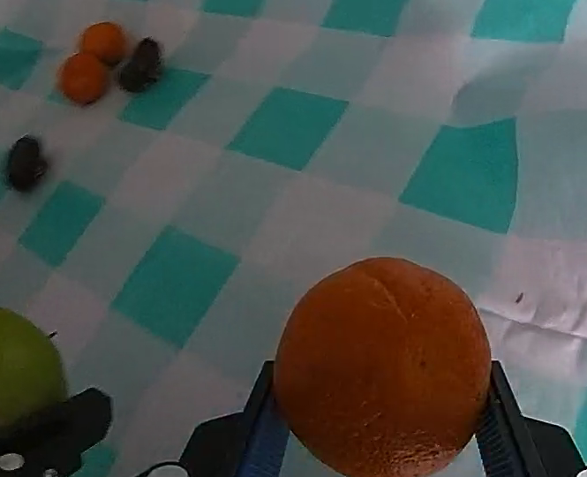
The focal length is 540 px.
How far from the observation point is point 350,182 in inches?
10.81

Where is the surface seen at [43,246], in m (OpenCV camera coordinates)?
(-0.162, 0.005, 0.325)

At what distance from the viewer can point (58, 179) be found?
0.359m

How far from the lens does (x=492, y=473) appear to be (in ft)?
0.293

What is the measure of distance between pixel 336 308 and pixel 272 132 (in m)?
0.224

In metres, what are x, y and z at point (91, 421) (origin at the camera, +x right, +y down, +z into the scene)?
(-0.063, 0.054, 0.150)

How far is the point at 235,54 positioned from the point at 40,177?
0.165 m

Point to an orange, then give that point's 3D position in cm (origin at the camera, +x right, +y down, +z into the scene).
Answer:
[385, 368], at (1.6, 2.3, 9.3)

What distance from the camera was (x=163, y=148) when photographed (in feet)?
1.106

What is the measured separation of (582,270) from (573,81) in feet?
0.292

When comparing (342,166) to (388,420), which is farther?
(342,166)

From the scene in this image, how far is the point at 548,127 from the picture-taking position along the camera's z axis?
0.214 metres

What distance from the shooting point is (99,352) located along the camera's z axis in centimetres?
26.6

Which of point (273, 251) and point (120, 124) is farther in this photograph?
point (120, 124)

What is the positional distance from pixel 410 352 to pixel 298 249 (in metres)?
0.170

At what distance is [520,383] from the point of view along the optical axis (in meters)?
0.193

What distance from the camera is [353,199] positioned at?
0.881 feet

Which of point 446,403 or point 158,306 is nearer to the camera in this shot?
point 446,403
